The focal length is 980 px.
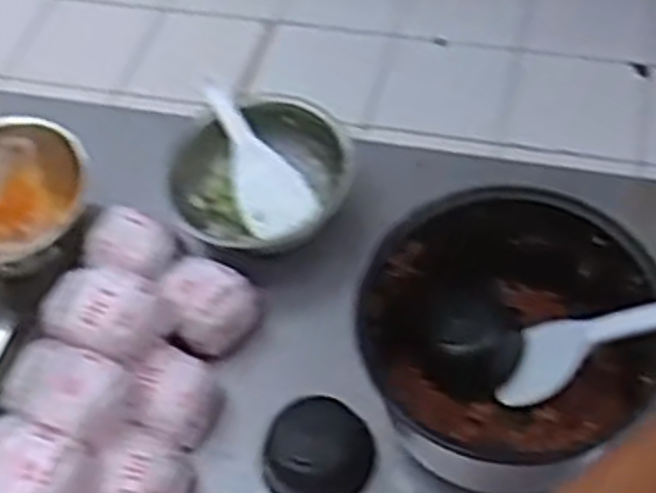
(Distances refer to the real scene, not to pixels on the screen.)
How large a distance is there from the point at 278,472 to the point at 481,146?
4.218 ft

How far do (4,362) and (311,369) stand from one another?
0.265 metres

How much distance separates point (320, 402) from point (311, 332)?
0.098m

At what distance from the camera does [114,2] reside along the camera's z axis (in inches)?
95.42

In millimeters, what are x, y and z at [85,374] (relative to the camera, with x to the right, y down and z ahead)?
(-185, 97, 764)

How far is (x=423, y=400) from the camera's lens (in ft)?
2.654

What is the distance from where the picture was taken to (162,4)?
2.401 m

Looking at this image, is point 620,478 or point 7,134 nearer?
point 620,478

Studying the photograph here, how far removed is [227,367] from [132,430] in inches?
4.55

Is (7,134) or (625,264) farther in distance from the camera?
(7,134)

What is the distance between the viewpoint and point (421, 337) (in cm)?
81.7

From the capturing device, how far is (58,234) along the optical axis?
90.5 centimetres

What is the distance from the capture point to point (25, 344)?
2.833 feet

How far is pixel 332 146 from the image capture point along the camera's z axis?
958mm

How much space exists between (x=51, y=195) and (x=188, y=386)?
0.945 ft

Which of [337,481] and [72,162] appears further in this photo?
[72,162]

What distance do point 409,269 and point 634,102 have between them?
4.481ft

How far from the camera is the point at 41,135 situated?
971 millimetres

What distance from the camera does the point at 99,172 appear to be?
3.415ft

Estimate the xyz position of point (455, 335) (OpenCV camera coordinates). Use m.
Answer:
(0.104, 0.073, 0.800)

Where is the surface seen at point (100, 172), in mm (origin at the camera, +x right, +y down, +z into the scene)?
(-239, -78, 1040)

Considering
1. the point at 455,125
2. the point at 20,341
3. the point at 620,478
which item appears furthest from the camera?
the point at 455,125

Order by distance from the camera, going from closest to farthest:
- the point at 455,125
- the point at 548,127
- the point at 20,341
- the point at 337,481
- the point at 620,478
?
1. the point at 620,478
2. the point at 337,481
3. the point at 20,341
4. the point at 548,127
5. the point at 455,125
